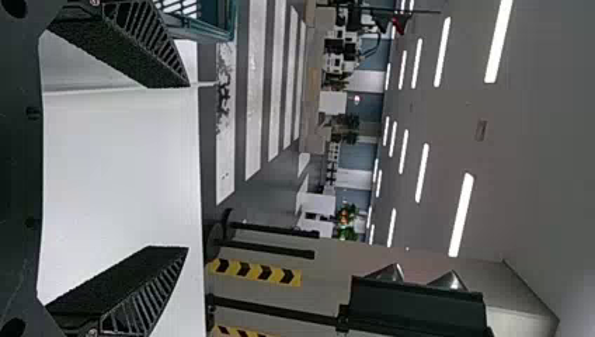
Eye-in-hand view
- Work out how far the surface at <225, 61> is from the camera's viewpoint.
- 2.51m
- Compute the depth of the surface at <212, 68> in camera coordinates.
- 2.30m
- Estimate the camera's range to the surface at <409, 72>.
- 9.08m
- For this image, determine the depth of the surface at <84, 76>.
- 0.36m
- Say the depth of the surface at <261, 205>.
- 4.16m
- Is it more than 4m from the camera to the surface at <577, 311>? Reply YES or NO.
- NO
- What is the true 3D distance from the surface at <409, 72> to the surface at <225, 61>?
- 7.90m
